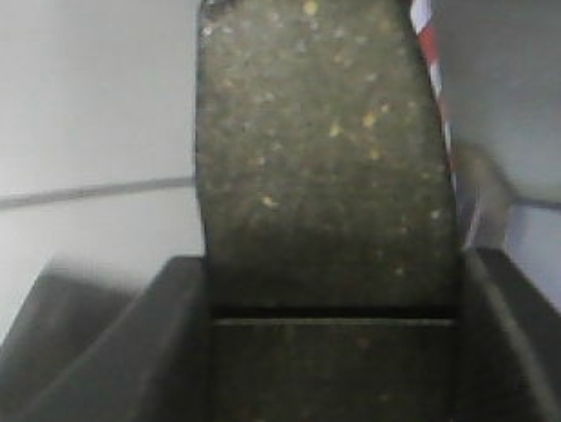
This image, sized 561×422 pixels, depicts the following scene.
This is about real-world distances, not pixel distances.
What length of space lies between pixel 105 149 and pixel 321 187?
49.18 inches

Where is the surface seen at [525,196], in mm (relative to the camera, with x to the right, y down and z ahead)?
(335, -19, 1218)

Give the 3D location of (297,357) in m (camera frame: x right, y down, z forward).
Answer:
(0.002, 0.019, 0.119)

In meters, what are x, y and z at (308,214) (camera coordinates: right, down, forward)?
(0.004, 0.000, 0.119)

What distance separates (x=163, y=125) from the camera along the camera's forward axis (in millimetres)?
1347

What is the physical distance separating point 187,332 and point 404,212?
1.33 inches

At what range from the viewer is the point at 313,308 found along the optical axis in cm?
11.8

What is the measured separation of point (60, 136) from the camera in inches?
53.39

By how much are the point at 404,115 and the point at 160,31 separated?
1366 mm

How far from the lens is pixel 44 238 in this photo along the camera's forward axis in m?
1.273

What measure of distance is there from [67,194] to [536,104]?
69.0 centimetres

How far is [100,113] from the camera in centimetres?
137.1

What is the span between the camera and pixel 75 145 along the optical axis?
1.346 m

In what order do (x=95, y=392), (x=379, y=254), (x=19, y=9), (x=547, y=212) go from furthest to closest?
(x=19, y=9) → (x=547, y=212) → (x=379, y=254) → (x=95, y=392)

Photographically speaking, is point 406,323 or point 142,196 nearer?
point 406,323

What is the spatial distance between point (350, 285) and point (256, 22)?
39mm

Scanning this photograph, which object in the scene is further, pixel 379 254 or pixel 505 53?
pixel 505 53

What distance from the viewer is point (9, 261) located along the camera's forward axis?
1.260 metres

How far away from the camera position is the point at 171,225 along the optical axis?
4.149ft

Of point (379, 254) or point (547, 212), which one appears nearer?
point (379, 254)

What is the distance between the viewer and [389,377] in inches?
4.70

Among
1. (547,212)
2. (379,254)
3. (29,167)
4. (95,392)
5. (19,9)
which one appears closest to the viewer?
(95,392)
